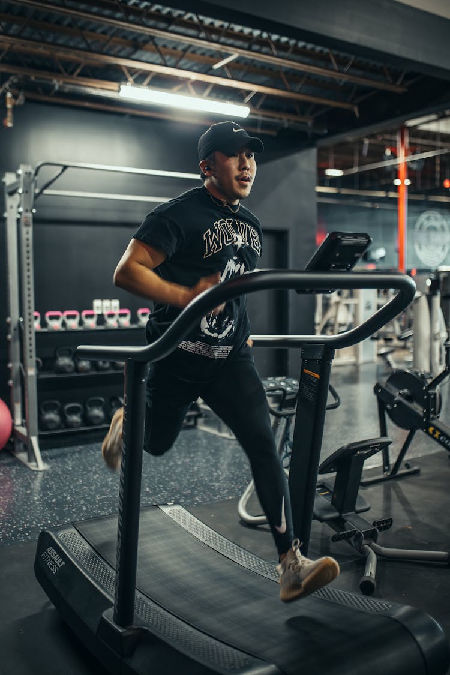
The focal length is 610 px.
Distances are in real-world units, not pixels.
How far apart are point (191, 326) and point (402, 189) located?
1145 centimetres

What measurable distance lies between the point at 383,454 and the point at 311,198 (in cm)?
448

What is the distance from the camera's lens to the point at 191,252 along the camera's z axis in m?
2.01

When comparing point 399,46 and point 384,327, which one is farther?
point 384,327

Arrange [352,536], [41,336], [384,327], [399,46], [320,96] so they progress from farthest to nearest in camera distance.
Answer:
1. [384,327]
2. [320,96]
3. [41,336]
4. [399,46]
5. [352,536]

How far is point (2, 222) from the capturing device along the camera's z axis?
542 cm

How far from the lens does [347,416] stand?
609 cm

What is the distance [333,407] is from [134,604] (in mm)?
1577

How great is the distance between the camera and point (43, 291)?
5844mm

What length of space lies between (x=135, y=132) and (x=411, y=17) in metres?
2.90

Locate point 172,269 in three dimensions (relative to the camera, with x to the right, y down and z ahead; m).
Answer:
(-0.18, -0.23, 2.04)

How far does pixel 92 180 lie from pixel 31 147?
631 millimetres

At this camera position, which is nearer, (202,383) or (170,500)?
(202,383)

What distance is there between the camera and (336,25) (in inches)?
167

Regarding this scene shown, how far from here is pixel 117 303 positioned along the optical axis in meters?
5.75

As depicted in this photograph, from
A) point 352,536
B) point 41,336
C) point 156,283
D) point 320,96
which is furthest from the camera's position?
point 320,96

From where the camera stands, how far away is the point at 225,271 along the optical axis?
2.05 m

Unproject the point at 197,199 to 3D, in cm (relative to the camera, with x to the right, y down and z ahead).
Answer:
(-9, -47, 205)

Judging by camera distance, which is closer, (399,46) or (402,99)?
(399,46)

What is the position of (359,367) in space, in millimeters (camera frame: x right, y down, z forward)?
(2097, 467, 9461)

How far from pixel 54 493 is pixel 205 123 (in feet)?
14.9

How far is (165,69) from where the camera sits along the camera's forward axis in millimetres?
5465

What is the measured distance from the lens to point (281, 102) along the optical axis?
7.10 metres
